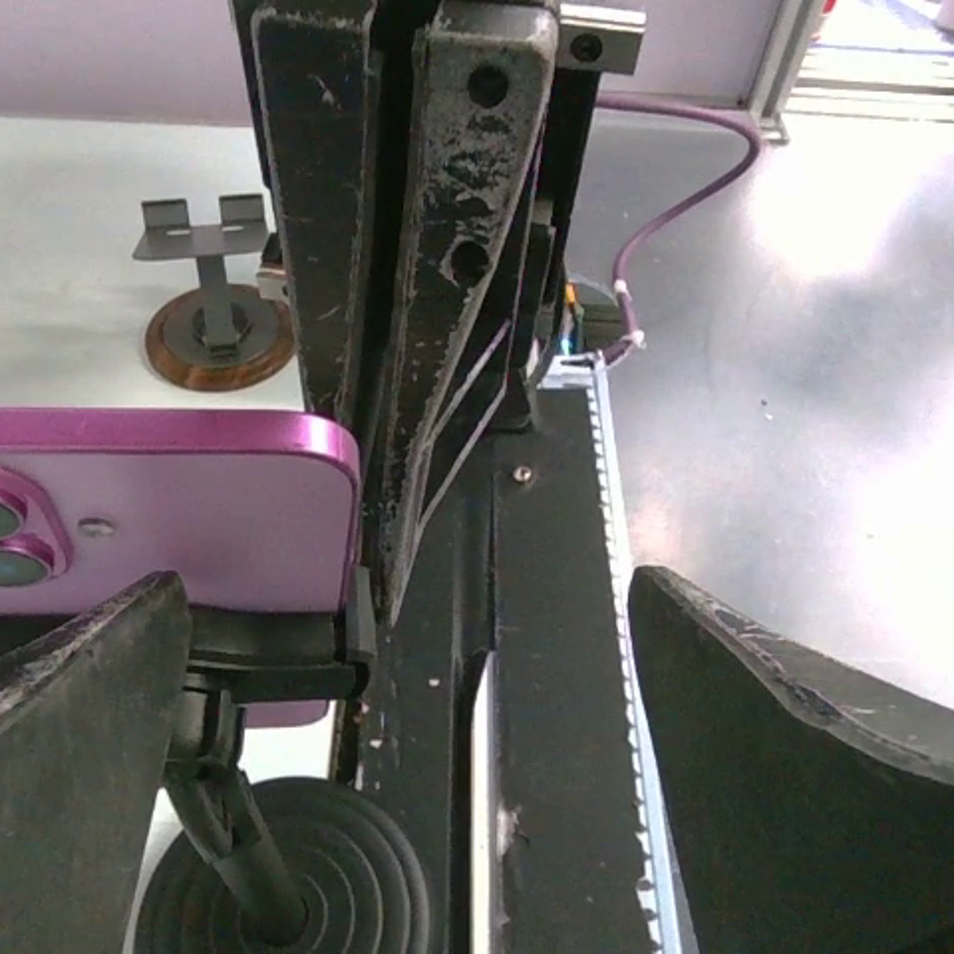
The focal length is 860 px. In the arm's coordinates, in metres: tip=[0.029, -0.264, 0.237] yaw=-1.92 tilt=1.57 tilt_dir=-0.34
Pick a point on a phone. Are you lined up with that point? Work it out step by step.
Phone: at (52, 501)
Where the gripper would land, going straight down: (390, 904)
Error right in the image ≈ -0.052 m
Error up in the image ≈ -0.002 m
Image right, in the arm's axes = (cos(yaw), sin(yaw)) = (cos(-1.92), sin(-1.92)) = (-0.342, -0.940)
Image up, in the arm's axes = (-sin(yaw), cos(yaw)) = (0.940, -0.342)
Move = error right × image right + error up × image up = -0.052 × (-0.342, -0.940) + (-0.002) × (0.940, -0.342) = (0.016, 0.050) m
Target = tip + move = (0.029, -0.264) + (0.016, 0.050) = (0.045, -0.214) m
Distance to move = √(0.016² + 0.050²) = 0.052 m
Lined up (within 0.02 m)? 0.052 ≥ 0.02, so no
